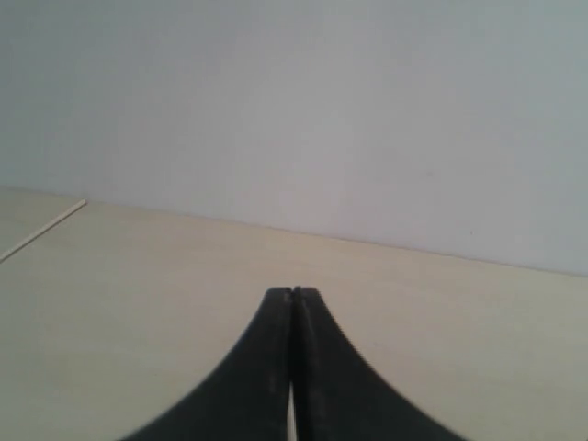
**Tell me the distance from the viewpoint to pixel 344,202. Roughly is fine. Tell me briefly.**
Estimated at 0.68m.

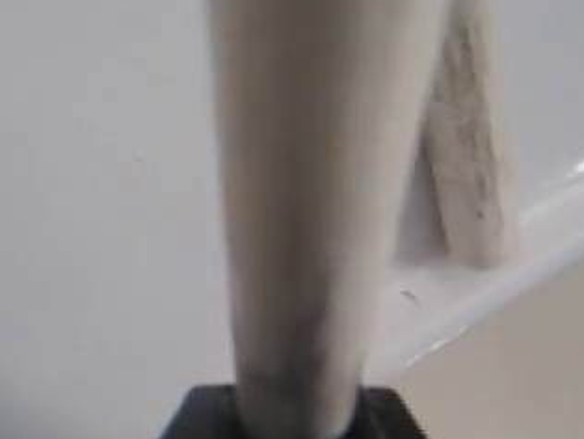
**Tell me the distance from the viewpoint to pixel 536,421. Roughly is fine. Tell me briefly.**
Estimated at 0.25m.

